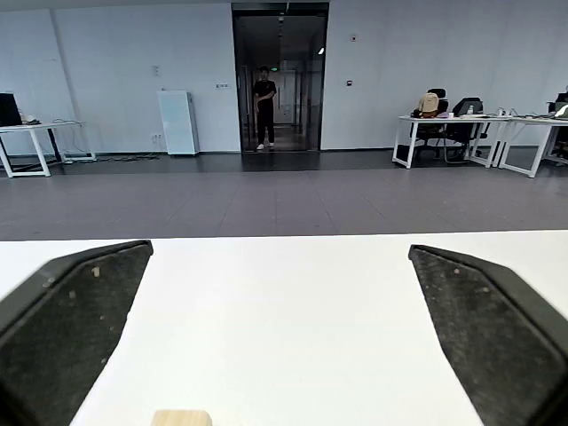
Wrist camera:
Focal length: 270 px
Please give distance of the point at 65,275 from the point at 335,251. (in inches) 14.3 inches
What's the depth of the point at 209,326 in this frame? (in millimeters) 274 millimeters
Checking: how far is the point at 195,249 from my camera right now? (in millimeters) 411 millimeters
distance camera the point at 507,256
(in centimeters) 38.7 centimeters
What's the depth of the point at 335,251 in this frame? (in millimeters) 400 millimeters
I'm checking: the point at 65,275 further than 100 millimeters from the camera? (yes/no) no
